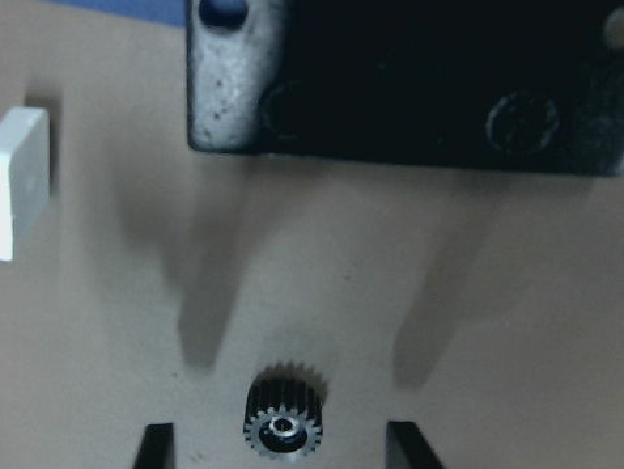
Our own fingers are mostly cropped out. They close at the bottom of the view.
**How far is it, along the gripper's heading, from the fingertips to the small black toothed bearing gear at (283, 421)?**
It's 0.8 centimetres.

